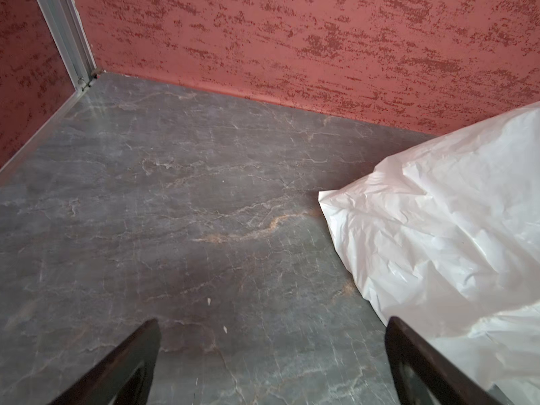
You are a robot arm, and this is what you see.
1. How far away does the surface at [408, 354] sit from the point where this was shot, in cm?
Depth: 7.6 cm.
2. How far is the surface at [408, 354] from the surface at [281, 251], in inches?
roughly 7.8 in
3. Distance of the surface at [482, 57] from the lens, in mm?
Around 430 mm.
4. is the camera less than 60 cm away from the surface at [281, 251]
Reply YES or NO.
YES
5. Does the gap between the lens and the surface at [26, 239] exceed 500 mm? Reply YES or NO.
NO
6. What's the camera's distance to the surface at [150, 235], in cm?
Maybe 25.1 cm.
